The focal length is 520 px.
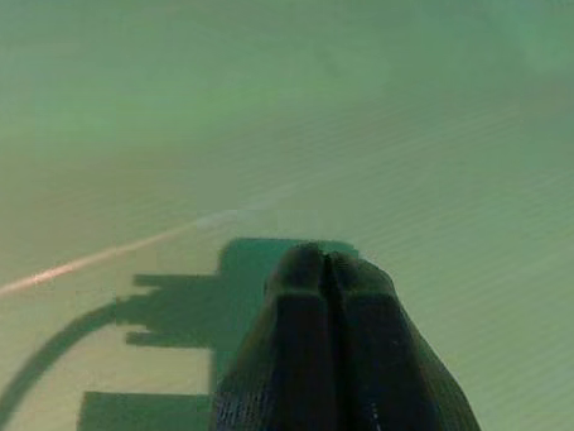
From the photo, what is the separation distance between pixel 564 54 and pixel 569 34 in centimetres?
1.6

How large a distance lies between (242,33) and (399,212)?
0.363 ft

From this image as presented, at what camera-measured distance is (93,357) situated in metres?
0.151

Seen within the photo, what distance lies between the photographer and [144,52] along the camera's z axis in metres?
0.220

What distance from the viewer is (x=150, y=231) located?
176 millimetres

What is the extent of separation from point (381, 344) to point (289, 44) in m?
0.191

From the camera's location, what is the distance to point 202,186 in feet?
0.616

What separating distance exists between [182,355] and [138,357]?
13 mm

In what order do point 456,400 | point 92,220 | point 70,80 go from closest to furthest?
point 456,400
point 92,220
point 70,80

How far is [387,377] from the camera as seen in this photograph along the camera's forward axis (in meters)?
0.062

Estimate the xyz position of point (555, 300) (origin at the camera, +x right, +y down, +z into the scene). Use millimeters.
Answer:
(95, 30, 179)

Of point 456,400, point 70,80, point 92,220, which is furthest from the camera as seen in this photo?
point 70,80

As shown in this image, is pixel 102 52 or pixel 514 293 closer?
pixel 514 293

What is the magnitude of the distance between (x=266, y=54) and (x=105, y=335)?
138 millimetres

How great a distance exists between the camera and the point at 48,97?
0.662 ft

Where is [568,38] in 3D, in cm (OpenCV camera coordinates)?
(14.0, -8.8, 25.5)

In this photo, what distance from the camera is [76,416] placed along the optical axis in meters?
0.142

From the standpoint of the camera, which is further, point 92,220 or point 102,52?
point 102,52

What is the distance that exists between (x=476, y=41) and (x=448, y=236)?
11.4 cm

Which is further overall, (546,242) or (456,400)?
(546,242)

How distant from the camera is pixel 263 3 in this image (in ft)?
0.804

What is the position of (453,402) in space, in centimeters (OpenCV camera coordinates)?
(2.1, 2.3, 6.2)

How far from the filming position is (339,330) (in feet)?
0.238
